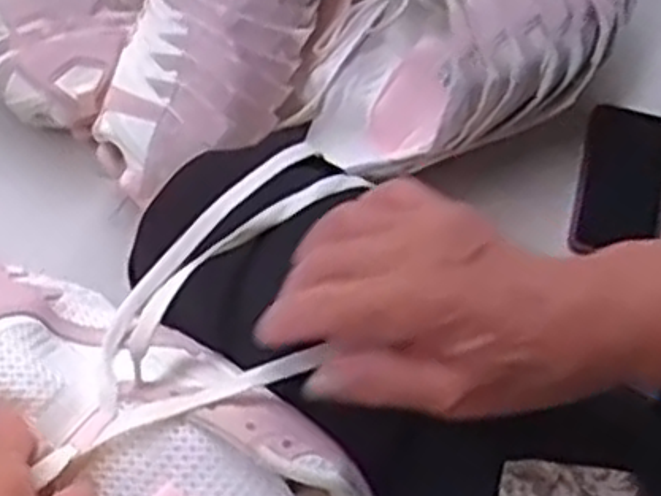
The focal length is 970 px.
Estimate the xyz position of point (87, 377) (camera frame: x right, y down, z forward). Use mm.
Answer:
(-98, 53, 394)

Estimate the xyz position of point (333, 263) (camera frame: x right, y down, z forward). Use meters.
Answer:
(0.001, 0.006, 0.373)

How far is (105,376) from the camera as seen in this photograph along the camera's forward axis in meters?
0.397

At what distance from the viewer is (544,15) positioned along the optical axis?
864 mm

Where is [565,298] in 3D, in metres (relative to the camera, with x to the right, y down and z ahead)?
(0.081, 0.017, 0.347)

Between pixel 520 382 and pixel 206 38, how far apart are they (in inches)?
23.28

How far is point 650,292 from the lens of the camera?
1.140 ft

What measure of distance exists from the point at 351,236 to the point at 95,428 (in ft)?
0.409

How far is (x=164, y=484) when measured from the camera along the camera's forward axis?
1.224 feet

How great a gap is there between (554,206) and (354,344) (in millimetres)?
702

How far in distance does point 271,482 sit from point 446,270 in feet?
0.354

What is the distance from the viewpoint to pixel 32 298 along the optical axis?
1.349 ft

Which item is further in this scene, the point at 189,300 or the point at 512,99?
the point at 512,99

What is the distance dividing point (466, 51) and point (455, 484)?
50.7 cm

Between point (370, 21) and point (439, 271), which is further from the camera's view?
point (370, 21)

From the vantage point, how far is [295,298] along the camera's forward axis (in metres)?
0.372

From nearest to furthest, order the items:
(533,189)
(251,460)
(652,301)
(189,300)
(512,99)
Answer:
(652,301) < (251,460) < (189,300) < (512,99) < (533,189)

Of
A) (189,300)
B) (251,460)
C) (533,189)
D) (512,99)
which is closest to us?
(251,460)

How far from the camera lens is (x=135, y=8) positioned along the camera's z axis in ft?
3.054

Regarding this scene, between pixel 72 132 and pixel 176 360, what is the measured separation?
0.580 m

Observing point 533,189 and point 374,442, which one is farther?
point 533,189

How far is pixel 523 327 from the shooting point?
34.5cm

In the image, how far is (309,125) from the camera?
3.106ft
